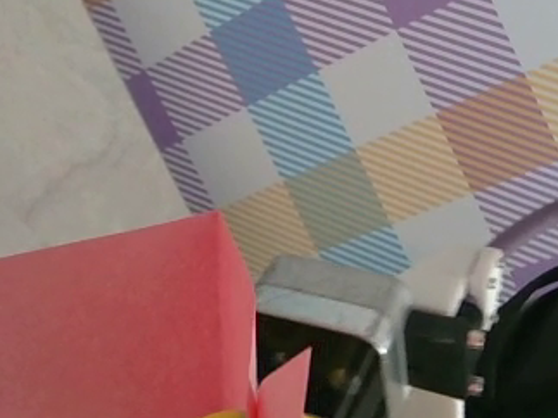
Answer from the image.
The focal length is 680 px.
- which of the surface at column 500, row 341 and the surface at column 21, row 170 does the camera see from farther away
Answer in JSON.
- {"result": "surface at column 21, row 170"}
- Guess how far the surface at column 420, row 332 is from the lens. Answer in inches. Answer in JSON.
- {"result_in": 7.2}
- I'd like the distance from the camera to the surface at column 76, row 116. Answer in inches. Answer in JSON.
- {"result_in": 23.3}
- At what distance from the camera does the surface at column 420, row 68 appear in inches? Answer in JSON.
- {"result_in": 26.1}
